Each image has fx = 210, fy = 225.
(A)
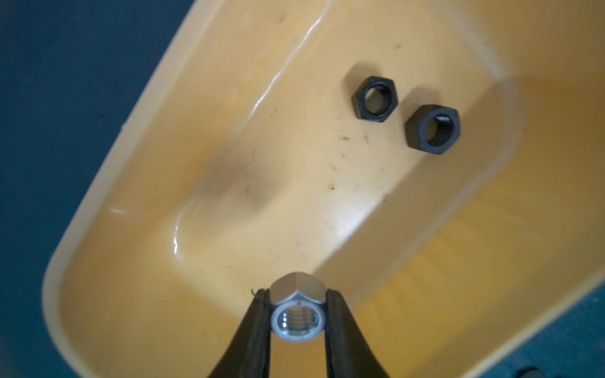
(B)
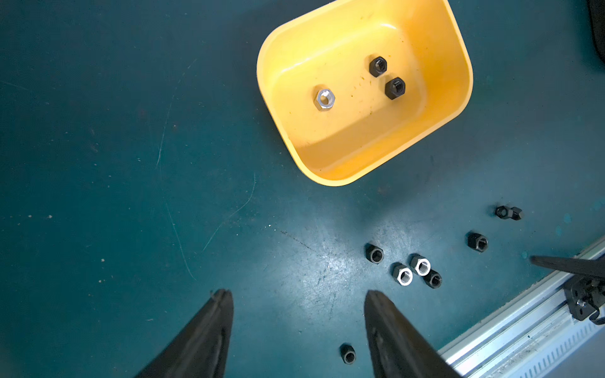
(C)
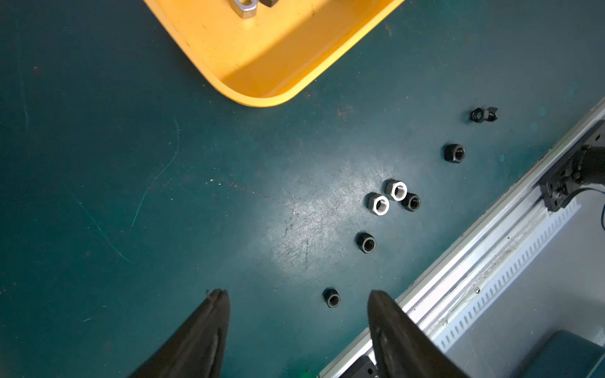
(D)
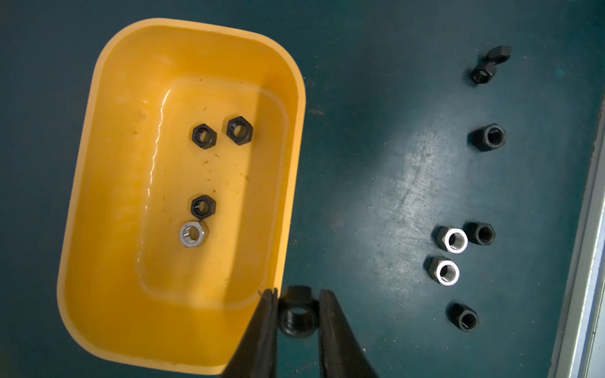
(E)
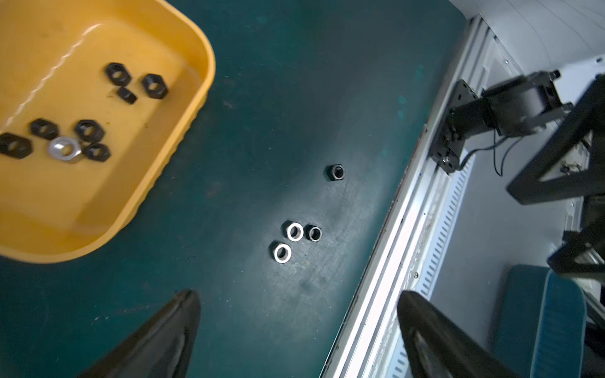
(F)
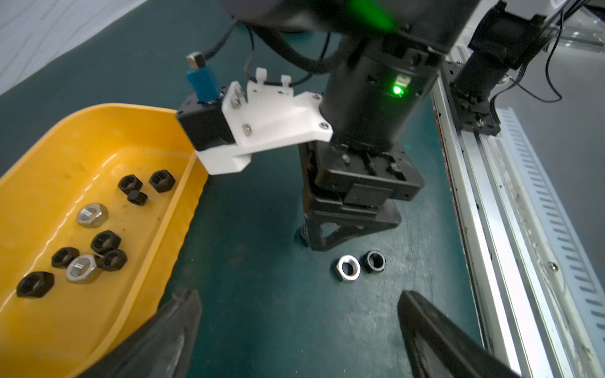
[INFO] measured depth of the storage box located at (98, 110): 25.0 centimeters.
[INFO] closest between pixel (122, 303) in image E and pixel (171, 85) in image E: Pixel (122, 303) in image E.
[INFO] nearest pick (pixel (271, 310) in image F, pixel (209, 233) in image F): Pixel (271, 310) in image F.
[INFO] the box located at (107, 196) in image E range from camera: 23.2 centimeters.
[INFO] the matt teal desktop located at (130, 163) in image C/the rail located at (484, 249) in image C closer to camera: The matt teal desktop.
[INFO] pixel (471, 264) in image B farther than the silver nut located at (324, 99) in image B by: 5.7 centimeters.
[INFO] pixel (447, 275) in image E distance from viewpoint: 39.9 centimeters.
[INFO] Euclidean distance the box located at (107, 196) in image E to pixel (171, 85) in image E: 14.1 centimeters.
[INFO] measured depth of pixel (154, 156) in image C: 20.5 centimeters.
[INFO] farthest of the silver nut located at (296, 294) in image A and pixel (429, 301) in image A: Pixel (429, 301) in image A.
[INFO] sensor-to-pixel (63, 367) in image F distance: 17.5 centimeters.
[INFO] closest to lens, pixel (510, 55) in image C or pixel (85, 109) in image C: Pixel (85, 109) in image C.
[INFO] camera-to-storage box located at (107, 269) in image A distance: 9.6 centimeters.
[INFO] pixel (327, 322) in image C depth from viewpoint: 28.3 centimeters.
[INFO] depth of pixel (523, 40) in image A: 10.1 centimeters.
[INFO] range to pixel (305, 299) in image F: 21.5 centimeters.
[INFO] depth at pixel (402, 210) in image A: 13.8 centimeters.
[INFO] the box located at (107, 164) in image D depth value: 17.8 centimeters.
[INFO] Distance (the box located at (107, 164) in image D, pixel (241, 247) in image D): 13.4 centimeters.
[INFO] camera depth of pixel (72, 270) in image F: 20.4 centimeters.
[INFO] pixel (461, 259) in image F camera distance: 24.7 centimeters.
